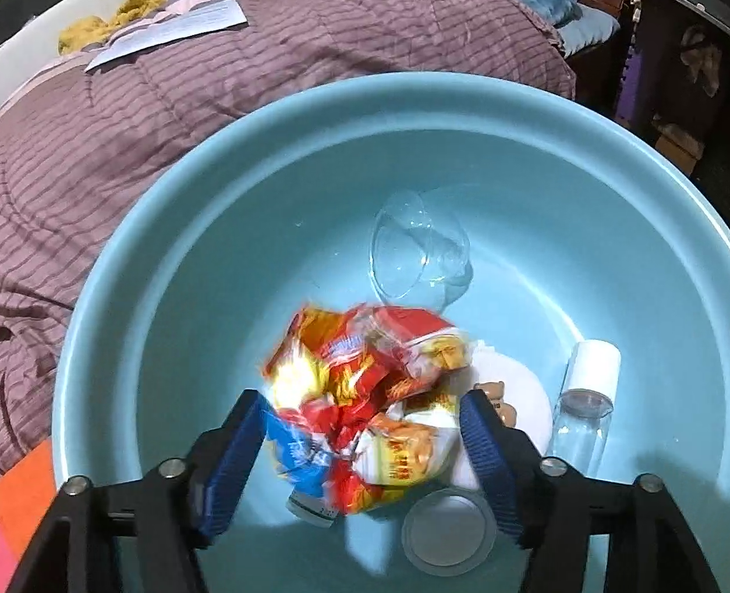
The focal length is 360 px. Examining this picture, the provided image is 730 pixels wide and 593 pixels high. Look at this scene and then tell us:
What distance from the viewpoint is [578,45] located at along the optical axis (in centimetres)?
63.2

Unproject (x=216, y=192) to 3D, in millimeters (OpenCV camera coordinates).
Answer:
(-64, -45, 141)

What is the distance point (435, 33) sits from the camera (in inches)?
16.98

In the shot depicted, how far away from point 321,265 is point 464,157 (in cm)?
9.5

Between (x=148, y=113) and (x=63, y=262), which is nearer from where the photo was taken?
(x=63, y=262)

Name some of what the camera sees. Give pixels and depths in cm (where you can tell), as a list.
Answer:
- clear plastic cup (416,251)
- white round jar (518,402): 13.5 cm
- light blue basin (227,274): 15.3 cm
- round lid (448,536): 13.0 cm
- white cap (595,366): 14.0 cm

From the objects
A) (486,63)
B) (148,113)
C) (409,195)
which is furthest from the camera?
(486,63)

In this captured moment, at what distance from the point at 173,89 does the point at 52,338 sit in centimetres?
29.6

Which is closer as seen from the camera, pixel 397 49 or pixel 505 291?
pixel 505 291

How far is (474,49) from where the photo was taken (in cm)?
46.7

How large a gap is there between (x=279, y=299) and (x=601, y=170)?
0.574ft

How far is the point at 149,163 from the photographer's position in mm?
311

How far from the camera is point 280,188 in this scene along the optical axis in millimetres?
160

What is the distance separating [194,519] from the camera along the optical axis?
0.180 ft

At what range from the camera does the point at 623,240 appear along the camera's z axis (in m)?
0.141

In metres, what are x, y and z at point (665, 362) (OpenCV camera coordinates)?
(0.140, 0.029, 0.121)

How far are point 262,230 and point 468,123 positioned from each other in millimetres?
115

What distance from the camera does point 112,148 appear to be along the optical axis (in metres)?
0.286
